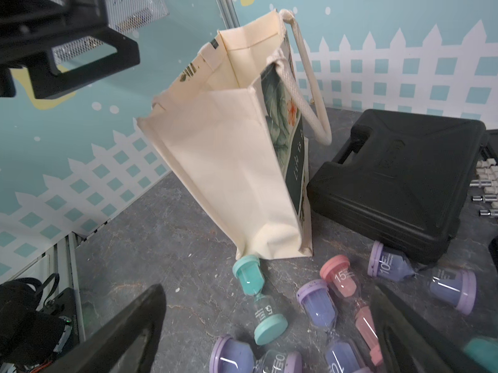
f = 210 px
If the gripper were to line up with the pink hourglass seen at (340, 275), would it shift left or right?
right

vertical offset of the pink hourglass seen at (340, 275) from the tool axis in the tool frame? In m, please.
down: 0.128 m

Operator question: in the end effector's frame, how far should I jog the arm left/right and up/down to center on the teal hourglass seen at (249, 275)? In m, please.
left: 0.030 m, down: 0.163 m

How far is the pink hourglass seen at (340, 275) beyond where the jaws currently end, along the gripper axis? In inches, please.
about 4.9 in

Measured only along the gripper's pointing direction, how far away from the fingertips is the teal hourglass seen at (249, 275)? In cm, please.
about 15.3 cm

